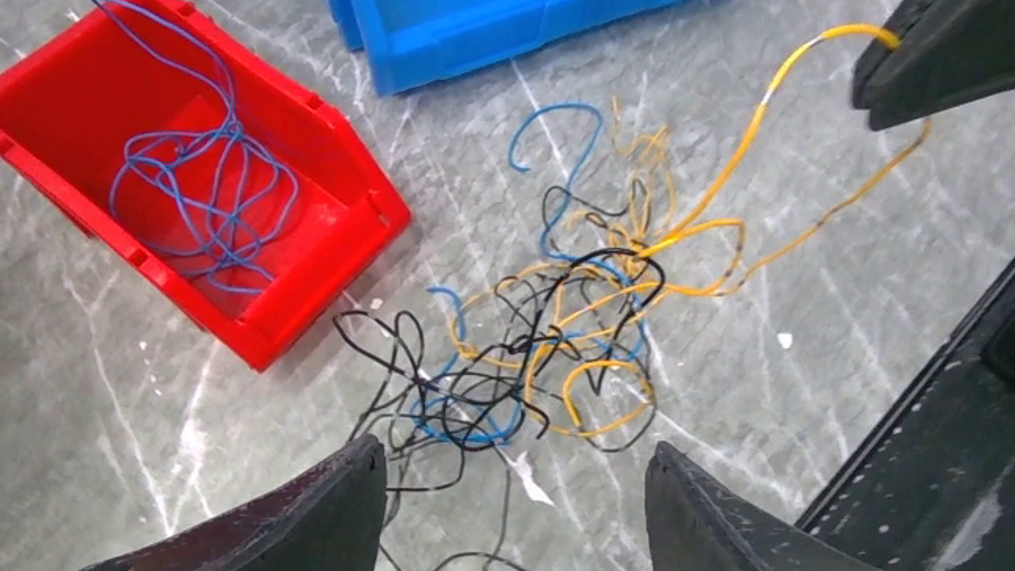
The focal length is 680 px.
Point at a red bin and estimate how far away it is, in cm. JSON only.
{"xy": [320, 290], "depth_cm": 35.5}
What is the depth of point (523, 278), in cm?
40.5
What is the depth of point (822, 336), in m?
0.41
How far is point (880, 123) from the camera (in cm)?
14.9
